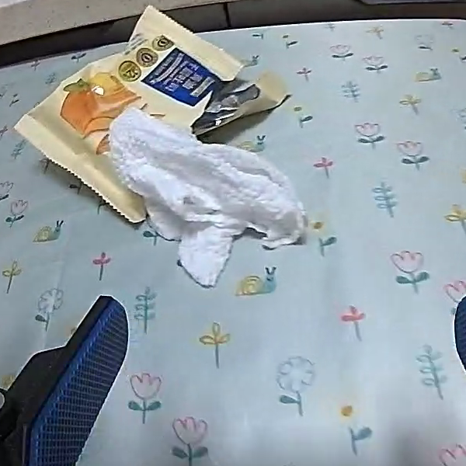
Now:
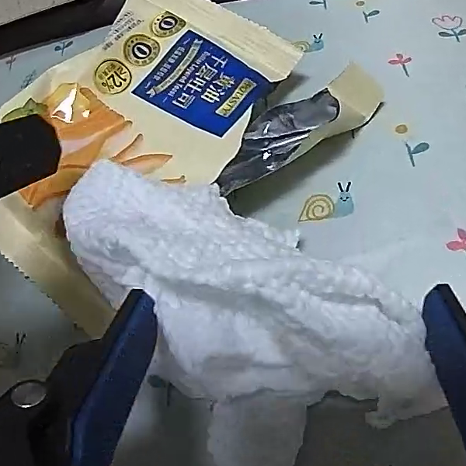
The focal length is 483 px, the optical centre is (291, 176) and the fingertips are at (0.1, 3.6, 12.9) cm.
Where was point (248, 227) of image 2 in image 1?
[206, 144]
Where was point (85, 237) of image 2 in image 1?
[119, 137]
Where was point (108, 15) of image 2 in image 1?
[114, 36]
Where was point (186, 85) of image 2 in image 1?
[173, 78]
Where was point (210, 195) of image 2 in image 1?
[186, 127]
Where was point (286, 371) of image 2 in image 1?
[219, 206]
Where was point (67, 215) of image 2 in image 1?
[109, 132]
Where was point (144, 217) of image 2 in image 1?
[152, 131]
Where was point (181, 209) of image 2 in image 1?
[171, 131]
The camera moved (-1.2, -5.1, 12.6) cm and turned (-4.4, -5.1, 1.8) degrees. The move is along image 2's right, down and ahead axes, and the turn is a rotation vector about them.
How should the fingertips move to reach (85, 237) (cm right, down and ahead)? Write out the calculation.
Same point in image 1: (119, 137)
Lens distortion: significant, but it mostly cancels in the depth
Without the rotation = (119, 137) rotated by (4.4, 5.1, -1.8) degrees = (163, 106)
Shift in y = 106 − 237 = -131 px
Pixels from centre = 106 − 176 = -70 px
Depth = (focal length × move down − pixels from centre × move ahead) ÷ shift = (483 × (-5.1) − (-70) × 12.6) ÷ (-131) = (-2463.3 − (-882)) ÷ (-131) = -1581.3 ÷ (-131) = 12.1 cm
Right of the camera ≈ -5.6 cm
Down from the camera ≈ 1.6 cm
Offset = (right, down, depth) − fingertips = (-5.6, 1.6, 12.1) − (0.1, 3.6, 12.9) = (-5.7, -2.0, -0.8) cm
Between the fingers? no
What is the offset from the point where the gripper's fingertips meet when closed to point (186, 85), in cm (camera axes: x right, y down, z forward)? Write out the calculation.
Same point in image 1: (173, 78)
Lens distortion: too large to triangulate
Depth by eye ≈ 18.0 cm
Right of the camera = (x − centre x) × depth ÷ focal length = (186 − 291) × 18.0 ÷ 483 = -3.9 cm
Down from the camera = (y − centre y) × depth ÷ focal length = (85 − 176) × 18.0 ÷ 483 = -3.4 cm
Offset = (right, down, depth) − fingertips = (-3.9, -3.4, 18.0) − (0.1, 3.6, 12.9) = (-4.0, -7.0, 5.1) cm
Between the fingers? no
